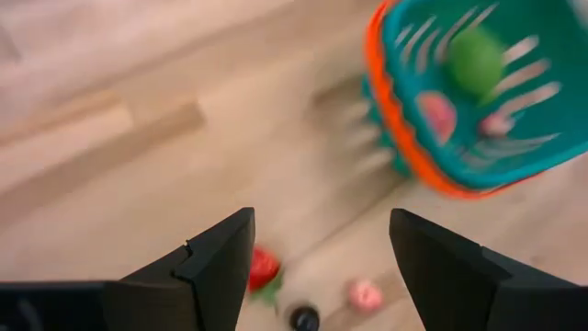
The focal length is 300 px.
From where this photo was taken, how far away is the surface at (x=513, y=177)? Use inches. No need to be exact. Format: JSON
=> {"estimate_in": 10}
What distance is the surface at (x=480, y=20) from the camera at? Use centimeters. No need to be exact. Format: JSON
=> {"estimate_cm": 32}
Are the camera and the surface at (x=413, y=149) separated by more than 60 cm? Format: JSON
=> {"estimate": false}
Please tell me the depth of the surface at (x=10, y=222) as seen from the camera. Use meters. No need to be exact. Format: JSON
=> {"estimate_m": 0.22}
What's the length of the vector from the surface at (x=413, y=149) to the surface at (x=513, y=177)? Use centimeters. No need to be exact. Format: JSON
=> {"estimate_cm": 8}
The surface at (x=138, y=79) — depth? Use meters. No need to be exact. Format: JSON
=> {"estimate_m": 0.27}
